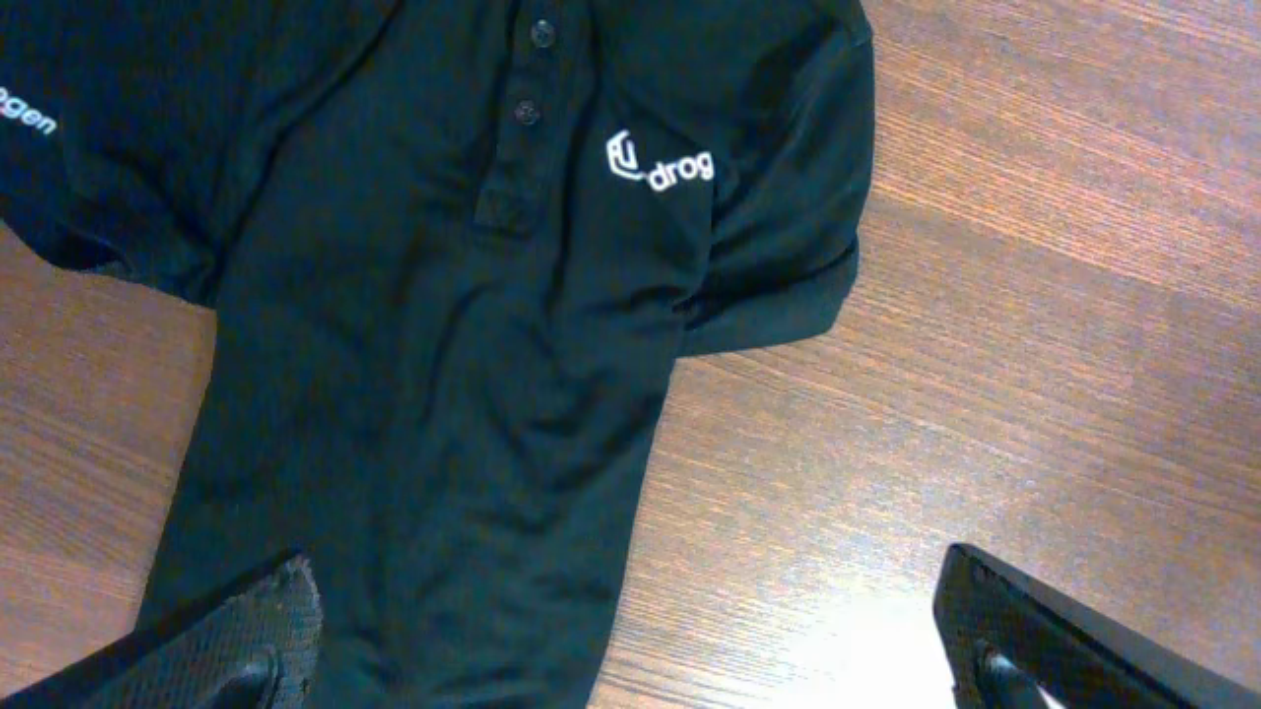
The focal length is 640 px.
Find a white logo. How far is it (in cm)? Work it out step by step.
Position in the image: (694, 168)
Opposite edges: (607, 151), (710, 179)
Apparent size = sqrt((710 - 607)^2 + (179 - 151)^2) = 107 px
Physical size: about 4.7 cm
Distance = focal length * physical size / apparent size = 640 * 4.7 / 107 = 28.1 cm
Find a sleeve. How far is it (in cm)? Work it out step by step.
Position in the image: (763, 304)
Opposite edges: (736, 174), (860, 213)
Apparent size = sqrt((860 - 736)^2 + (213 - 174)^2) = 130 px
Physical size: about 6.1 cm
Distance = focal length * physical size / apparent size = 640 * 6.1 / 130 = 30.0 cm
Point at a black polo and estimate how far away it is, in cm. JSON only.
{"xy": [493, 199], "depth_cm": 28.1}
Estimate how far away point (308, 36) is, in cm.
28.1
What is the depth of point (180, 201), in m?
0.284
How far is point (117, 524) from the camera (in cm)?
29.8
